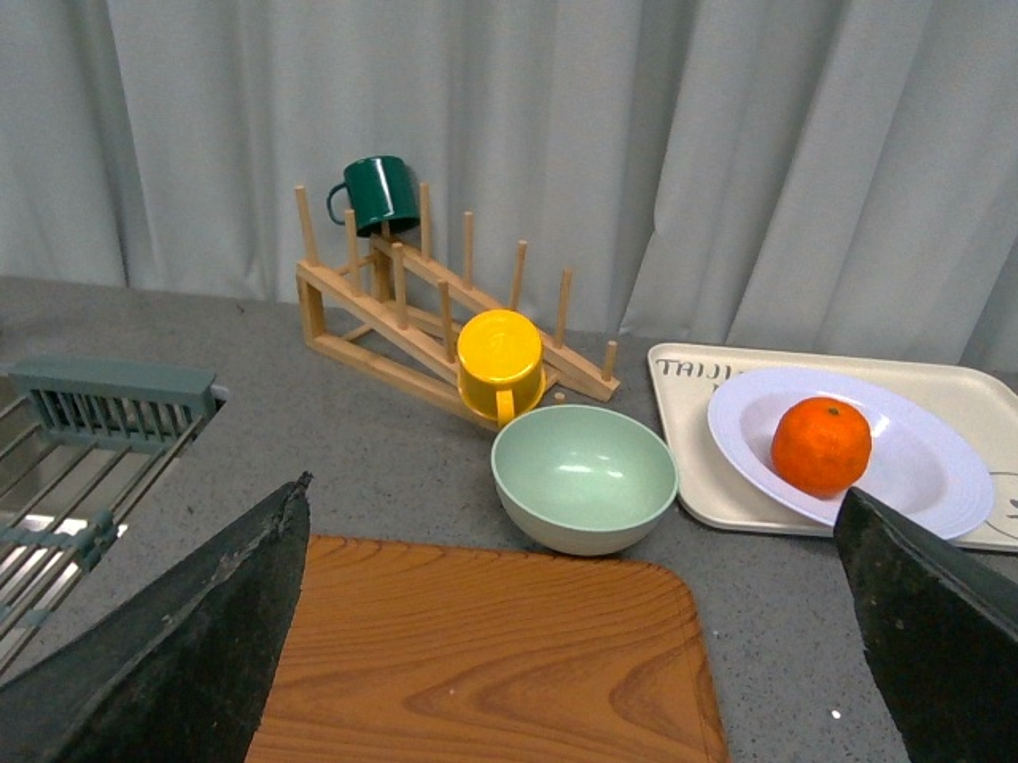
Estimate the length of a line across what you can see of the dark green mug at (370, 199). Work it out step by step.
Actual size ~ 7.6 cm
Opposite edges: (362, 159), (377, 232)
Size in the image = sqrt((377 - 362)**2 + (232 - 159)**2) = 75 px
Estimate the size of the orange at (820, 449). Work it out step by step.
Actual size ~ 7.9 cm
Opposite edges: (804, 492), (840, 402)
Size in the image = sqrt((840 - 804)**2 + (492 - 402)**2) = 97 px
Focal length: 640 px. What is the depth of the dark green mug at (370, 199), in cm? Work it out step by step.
Depth = focal length * actual size / size in the image = 640 * 7.6 / 75 = 64.9 cm
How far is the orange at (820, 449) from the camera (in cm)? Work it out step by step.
Depth = focal length * actual size / size in the image = 640 * 7.9 / 97 = 52.1 cm
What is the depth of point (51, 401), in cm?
64.0
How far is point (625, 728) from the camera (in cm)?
35.2
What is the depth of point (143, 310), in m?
0.76
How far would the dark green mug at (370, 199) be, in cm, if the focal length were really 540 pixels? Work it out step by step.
Depth = focal length * actual size / size in the image = 540 * 7.6 / 75 = 54.7 cm
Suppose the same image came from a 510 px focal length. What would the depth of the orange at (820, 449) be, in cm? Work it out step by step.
Depth = focal length * actual size / size in the image = 510 * 7.9 / 97 = 41.5 cm
